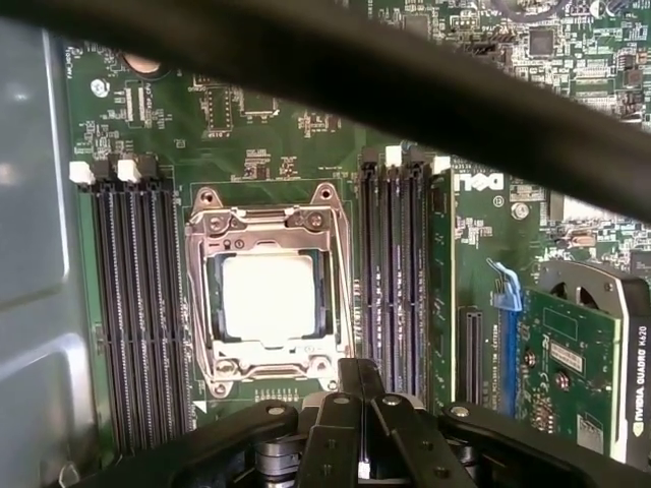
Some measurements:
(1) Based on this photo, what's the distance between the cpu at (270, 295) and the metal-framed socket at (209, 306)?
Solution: 3.0 cm
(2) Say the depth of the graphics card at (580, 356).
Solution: 14.1 cm
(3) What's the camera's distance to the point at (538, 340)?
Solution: 16.8 cm
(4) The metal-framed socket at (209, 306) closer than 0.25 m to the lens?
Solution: yep
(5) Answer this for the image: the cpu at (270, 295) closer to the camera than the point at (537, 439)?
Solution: nope
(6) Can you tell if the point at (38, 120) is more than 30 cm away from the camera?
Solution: nope
